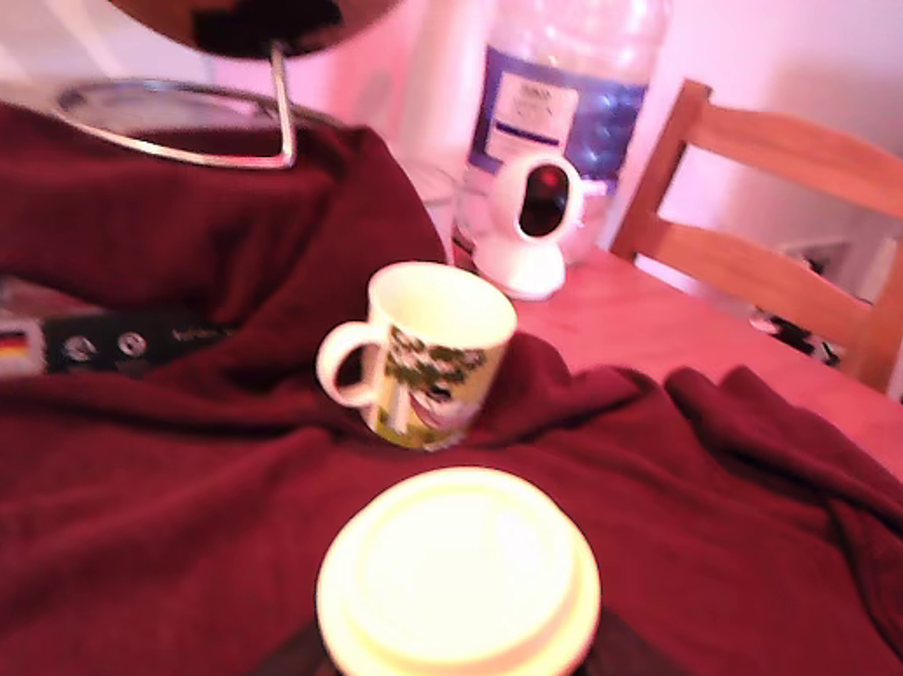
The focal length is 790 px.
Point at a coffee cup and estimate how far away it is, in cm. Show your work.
Position in the image: (432, 402)
Edge pixels: (367, 422), (479, 278)
Span in the image = sqrt((479 - 367)^2 + (422 - 278)^2) = 182 px
Actual span: about 10.6 cm
Depth = focal length * actual span / span in the image = 790 * 10.6 / 182 = 46.0 cm
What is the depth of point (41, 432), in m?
0.398
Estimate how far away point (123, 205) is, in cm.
38.7
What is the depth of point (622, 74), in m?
0.673
